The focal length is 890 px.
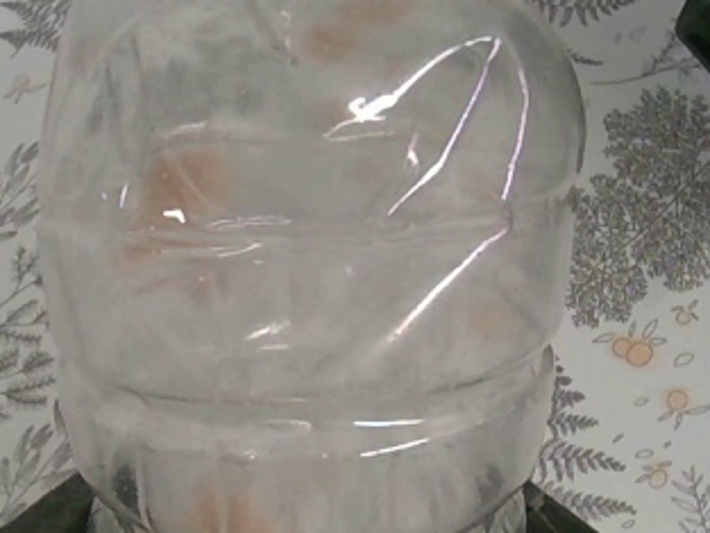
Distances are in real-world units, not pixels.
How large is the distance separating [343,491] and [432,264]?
2.9 cm

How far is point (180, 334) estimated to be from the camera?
0.10m

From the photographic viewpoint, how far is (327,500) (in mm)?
105

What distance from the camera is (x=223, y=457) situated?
10.3cm

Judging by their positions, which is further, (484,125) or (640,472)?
(640,472)

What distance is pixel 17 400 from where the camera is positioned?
39.5cm

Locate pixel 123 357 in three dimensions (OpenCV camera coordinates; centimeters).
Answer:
(-2.8, 1.1, 10.5)

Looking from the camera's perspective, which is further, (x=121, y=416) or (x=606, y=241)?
(x=606, y=241)

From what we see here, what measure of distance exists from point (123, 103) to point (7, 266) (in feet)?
1.14

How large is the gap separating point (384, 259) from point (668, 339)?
0.31 m

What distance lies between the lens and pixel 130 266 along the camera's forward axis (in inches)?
4.02

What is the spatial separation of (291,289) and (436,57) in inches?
1.23

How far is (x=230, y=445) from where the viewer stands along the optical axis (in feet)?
0.34

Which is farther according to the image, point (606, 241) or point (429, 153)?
point (606, 241)

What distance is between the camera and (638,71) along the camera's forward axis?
0.43m

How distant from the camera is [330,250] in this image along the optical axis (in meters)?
0.10

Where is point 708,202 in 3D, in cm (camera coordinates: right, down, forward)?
(15.4, -2.7, 40.2)
